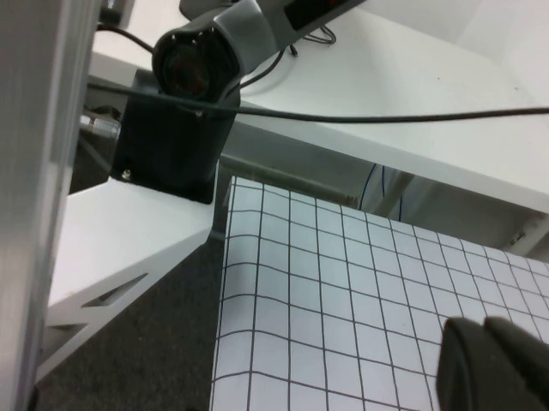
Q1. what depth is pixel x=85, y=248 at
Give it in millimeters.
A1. 441 millimeters

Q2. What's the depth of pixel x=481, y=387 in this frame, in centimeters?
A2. 8.4 centimeters

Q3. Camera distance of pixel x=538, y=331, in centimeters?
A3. 68.3 centimeters

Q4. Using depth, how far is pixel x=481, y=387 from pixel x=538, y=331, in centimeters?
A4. 69.0 centimeters

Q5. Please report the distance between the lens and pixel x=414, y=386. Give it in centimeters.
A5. 55.5 centimeters

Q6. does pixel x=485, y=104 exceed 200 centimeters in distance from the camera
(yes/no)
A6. no

